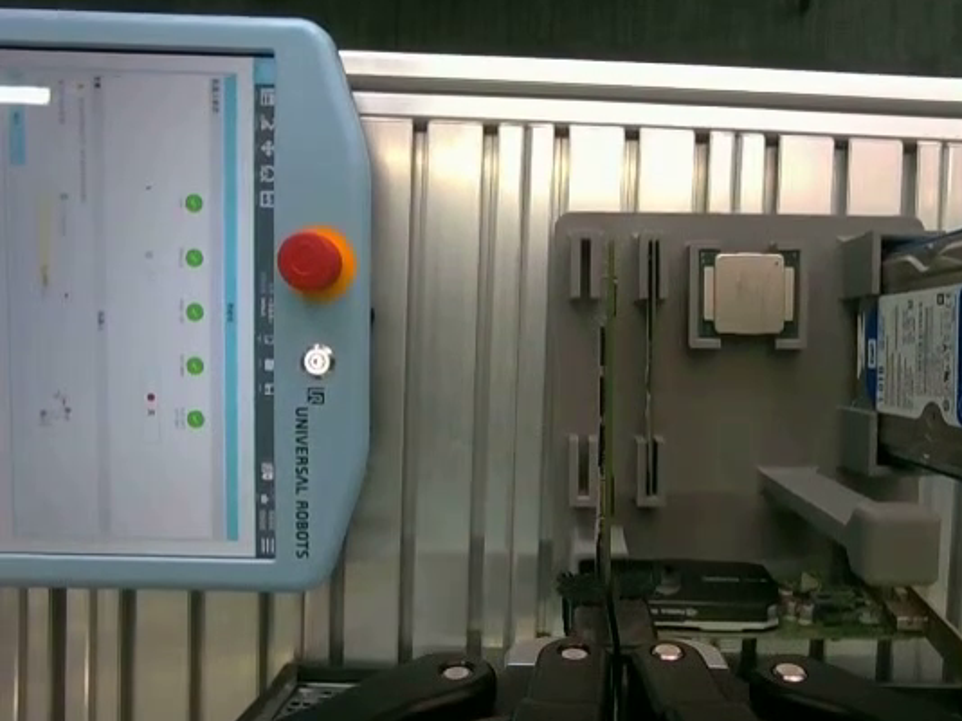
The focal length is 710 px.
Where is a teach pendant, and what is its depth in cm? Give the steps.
Position in the image: (164, 294)
Endpoints: (186, 17), (186, 588)
Span in the image = 588 − 17 = 571 px
Real span ≈ 29.3 cm
Depth = focal length × real span ÷ span in the image = 710 × 29.3 ÷ 571 = 36.4 cm
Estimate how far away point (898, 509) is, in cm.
26.6
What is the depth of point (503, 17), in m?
1.235
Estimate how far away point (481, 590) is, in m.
0.405
